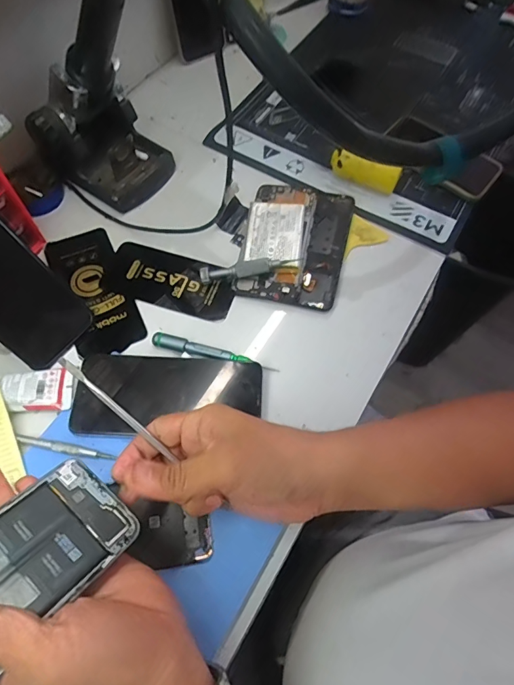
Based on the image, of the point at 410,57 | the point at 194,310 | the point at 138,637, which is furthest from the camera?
the point at 410,57

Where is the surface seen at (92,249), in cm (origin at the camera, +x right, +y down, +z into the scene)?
(-18.5, -10.4, 47.9)

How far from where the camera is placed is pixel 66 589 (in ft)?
0.794

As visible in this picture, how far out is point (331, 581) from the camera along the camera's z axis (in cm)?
41.6

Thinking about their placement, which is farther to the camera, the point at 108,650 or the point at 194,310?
the point at 194,310

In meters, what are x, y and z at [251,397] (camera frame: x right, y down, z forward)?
(-0.005, 0.050, 0.391)

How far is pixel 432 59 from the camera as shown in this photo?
0.681 metres

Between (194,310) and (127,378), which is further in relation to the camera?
(194,310)

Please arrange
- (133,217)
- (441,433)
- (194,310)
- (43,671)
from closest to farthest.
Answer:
(43,671), (441,433), (194,310), (133,217)

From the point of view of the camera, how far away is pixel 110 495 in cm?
28.1

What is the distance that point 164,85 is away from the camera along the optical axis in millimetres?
628

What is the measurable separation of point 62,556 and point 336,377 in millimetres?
274

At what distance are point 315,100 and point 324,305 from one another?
8.95 inches

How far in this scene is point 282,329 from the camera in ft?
1.419

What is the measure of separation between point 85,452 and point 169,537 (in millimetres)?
102

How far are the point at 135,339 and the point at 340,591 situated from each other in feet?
0.996

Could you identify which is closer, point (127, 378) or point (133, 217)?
point (127, 378)

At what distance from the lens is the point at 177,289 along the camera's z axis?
1.499ft

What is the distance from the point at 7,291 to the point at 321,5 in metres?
0.716

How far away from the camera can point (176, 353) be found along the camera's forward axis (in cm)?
41.4

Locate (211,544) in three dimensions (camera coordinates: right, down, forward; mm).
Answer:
(-37, 161, 340)

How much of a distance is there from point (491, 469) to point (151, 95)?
0.641m

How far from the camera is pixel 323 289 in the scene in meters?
0.457
